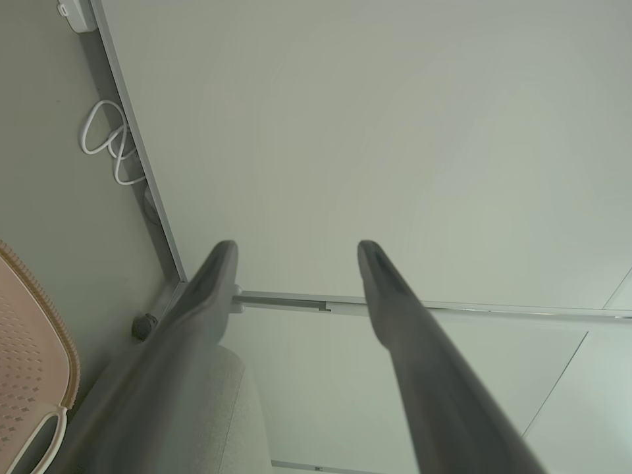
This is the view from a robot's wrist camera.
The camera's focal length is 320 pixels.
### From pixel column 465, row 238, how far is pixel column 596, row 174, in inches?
Looks like 11.4 in.

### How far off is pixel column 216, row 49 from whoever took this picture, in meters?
That's 0.585 m.

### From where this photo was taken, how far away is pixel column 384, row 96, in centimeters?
Maybe 61.5 cm.

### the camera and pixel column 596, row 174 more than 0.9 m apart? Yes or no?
No.

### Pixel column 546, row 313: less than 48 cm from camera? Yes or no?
No.

